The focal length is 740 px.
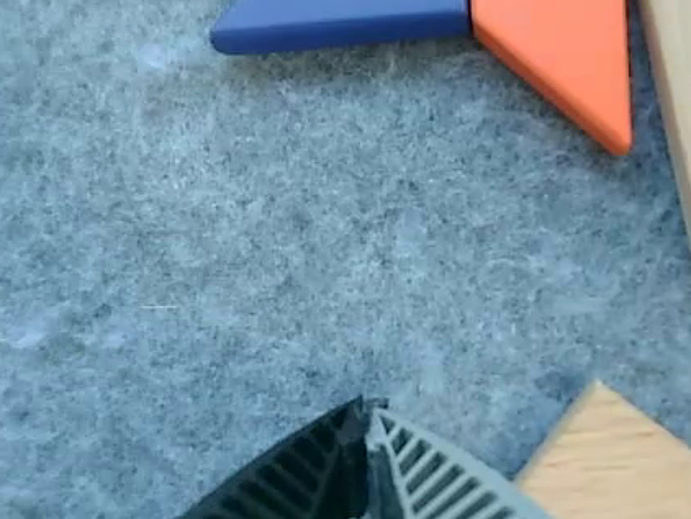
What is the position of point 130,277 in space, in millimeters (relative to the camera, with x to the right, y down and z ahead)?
(-39, 3, 138)

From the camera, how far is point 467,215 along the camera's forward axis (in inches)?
5.01

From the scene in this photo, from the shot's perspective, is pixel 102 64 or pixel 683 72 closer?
pixel 683 72

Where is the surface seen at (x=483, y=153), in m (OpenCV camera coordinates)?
(0.024, -0.018, 0.128)

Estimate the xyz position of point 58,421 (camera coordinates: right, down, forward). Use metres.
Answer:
(-0.052, 0.030, 0.138)

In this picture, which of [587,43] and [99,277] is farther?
[99,277]

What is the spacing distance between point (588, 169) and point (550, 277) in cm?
1.9

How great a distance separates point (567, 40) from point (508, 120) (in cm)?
1.6

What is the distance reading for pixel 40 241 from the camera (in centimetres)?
14.3

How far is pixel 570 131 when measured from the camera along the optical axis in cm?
12.6

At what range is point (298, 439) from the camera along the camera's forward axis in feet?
0.373

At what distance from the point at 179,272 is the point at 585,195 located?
7.3 cm

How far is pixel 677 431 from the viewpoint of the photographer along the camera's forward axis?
4.57 inches

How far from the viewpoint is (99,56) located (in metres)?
0.145

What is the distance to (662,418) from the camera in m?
0.117

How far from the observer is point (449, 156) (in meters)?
0.129

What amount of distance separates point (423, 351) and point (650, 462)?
1.60 inches

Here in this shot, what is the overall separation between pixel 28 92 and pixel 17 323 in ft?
0.143

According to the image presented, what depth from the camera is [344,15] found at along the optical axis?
128 millimetres

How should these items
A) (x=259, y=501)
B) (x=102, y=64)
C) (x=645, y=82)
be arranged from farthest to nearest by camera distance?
(x=102, y=64) → (x=645, y=82) → (x=259, y=501)

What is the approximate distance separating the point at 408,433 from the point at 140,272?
0.058 metres

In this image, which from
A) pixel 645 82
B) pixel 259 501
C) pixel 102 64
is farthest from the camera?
pixel 102 64

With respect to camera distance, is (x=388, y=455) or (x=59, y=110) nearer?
(x=388, y=455)
